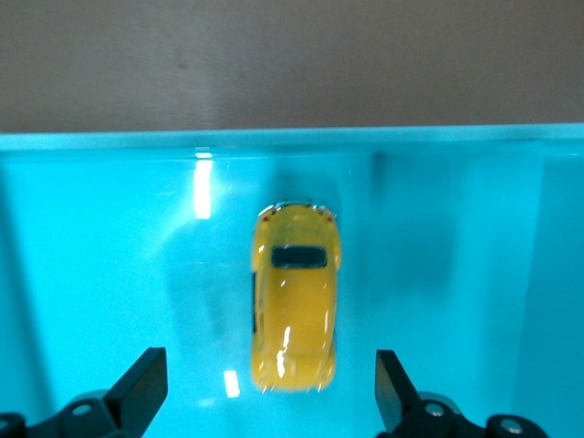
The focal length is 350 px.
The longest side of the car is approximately 89 millimetres.
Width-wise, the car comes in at 39 millimetres.
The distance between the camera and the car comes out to 156 millimetres.
